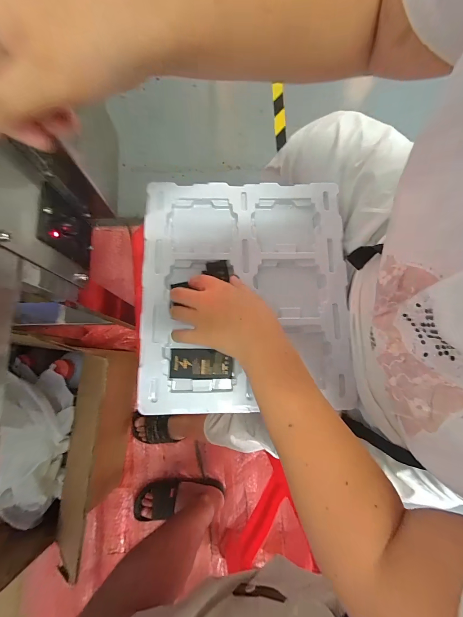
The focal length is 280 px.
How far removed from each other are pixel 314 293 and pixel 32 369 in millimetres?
646

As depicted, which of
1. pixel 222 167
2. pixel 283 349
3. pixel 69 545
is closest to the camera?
pixel 283 349

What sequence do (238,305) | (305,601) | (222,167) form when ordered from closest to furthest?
(238,305)
(305,601)
(222,167)

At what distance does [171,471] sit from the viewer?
86.0 cm

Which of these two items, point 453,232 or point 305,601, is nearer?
point 453,232

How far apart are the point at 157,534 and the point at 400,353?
689 millimetres

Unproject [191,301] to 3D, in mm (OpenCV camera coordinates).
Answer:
(-44, -8, 312)

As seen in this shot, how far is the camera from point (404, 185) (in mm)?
225

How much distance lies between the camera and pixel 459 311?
0.570ft

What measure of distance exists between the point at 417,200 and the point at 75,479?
64.7 centimetres

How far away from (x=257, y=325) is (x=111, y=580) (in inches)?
22.74

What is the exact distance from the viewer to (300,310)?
382 mm

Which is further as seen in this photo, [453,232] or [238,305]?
[238,305]

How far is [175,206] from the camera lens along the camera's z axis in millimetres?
400

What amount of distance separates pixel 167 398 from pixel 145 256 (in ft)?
0.62

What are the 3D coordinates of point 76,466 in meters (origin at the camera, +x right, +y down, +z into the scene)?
(-0.287, 0.293, 0.516)

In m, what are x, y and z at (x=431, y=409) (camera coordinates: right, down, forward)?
(0.129, 0.065, 0.180)

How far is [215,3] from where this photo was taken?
163mm

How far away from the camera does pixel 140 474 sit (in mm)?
813

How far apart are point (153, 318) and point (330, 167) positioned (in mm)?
366

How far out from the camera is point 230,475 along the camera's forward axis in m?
0.84

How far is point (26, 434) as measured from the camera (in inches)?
20.96

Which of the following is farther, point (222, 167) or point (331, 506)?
point (222, 167)
